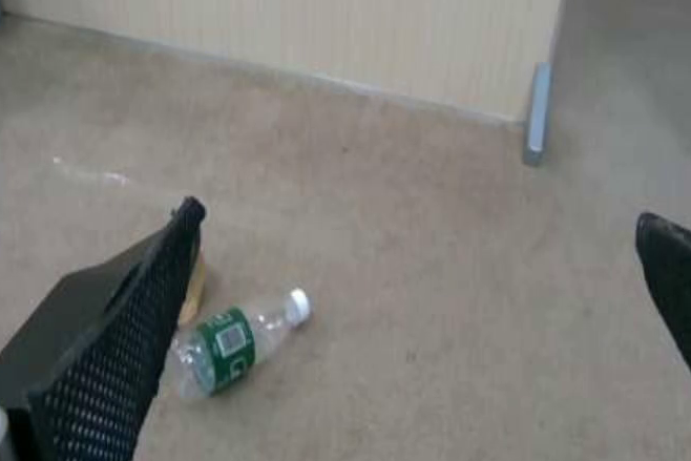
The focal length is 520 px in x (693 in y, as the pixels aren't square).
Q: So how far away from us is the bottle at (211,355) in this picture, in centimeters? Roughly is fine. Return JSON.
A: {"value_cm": 55}
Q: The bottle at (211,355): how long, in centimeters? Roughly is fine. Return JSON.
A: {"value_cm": 17}
